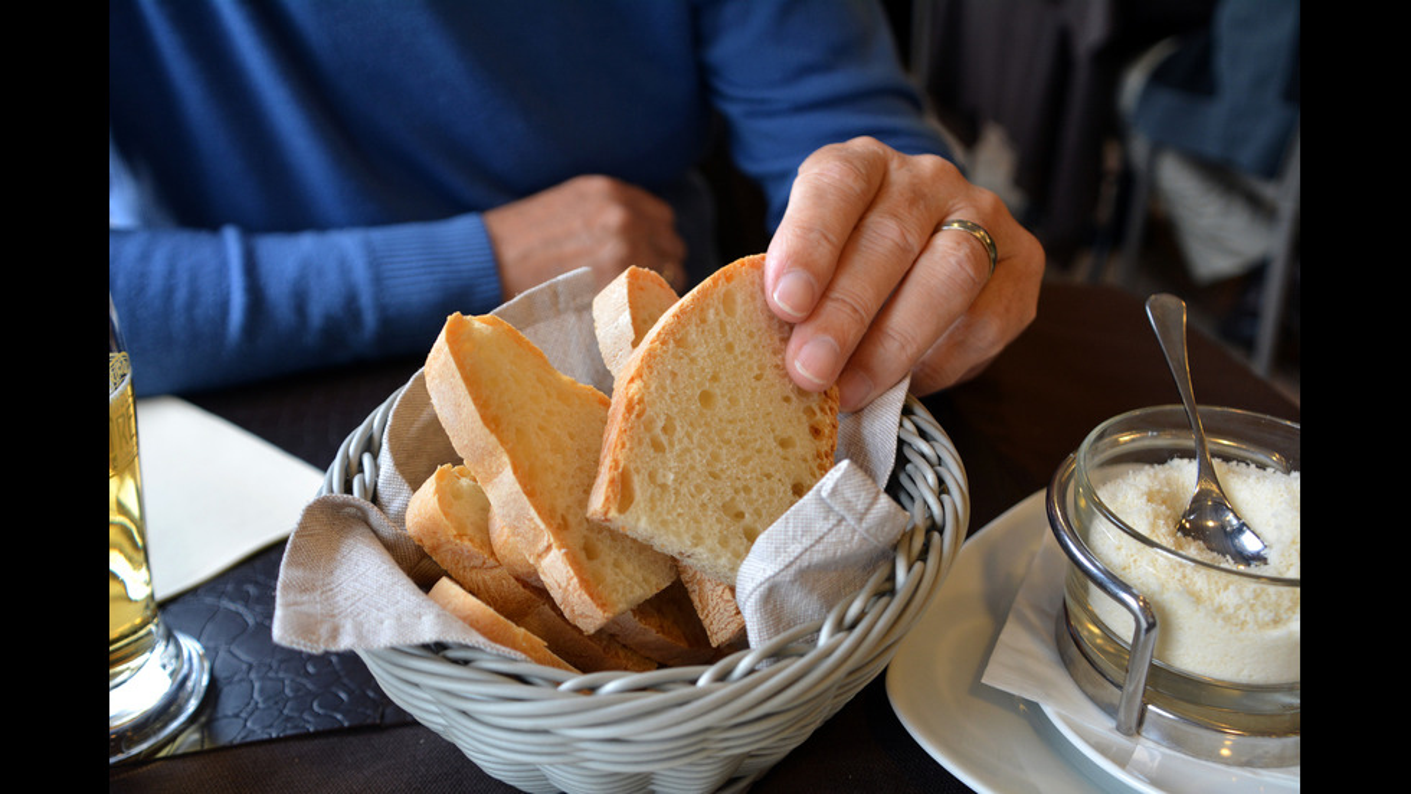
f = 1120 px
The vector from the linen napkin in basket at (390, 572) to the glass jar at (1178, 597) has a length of 0.254 m.
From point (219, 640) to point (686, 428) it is 0.205 m.
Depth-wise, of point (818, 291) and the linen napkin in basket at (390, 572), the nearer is the linen napkin in basket at (390, 572).
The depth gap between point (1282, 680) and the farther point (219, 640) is 0.076 m.
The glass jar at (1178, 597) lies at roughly 0.360 m from the camera.
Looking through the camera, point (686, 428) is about 0.414 m away.
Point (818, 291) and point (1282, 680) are 0.209 m apart.
